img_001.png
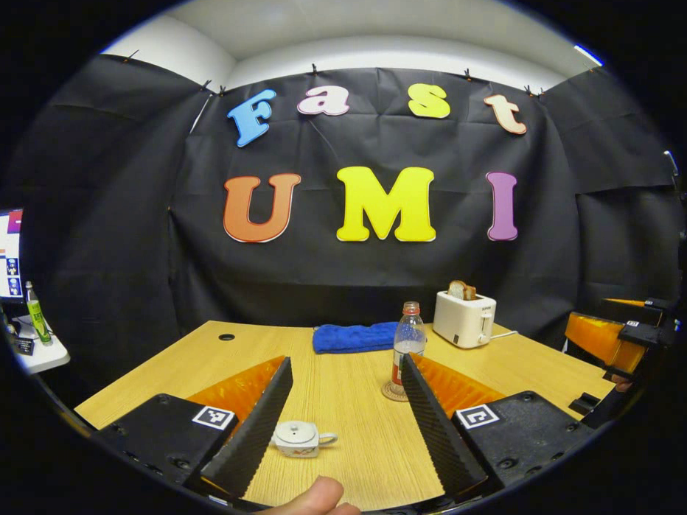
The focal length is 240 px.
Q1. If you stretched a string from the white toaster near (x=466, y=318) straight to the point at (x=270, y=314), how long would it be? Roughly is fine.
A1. 65 cm

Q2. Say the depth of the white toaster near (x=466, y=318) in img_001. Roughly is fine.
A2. 55 cm

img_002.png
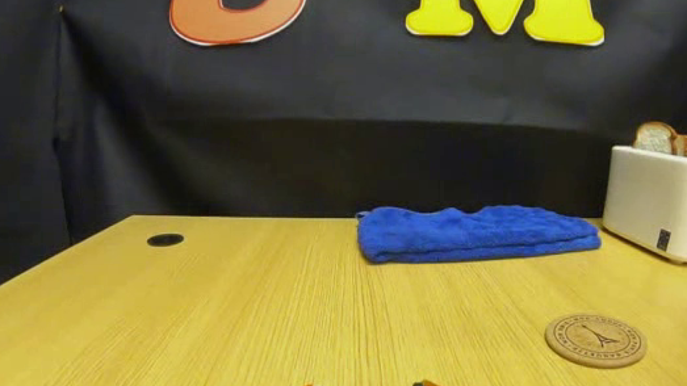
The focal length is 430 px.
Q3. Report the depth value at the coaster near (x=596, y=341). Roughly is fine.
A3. 27 cm

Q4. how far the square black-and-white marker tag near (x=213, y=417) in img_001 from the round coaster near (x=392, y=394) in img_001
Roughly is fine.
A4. 43 cm

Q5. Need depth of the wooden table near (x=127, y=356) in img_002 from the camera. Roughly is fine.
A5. 27 cm

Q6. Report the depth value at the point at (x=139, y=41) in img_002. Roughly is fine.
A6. 67 cm

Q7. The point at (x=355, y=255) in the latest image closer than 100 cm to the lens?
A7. yes

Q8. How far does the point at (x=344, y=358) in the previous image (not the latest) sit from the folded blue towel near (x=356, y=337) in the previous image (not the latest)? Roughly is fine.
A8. 10 cm

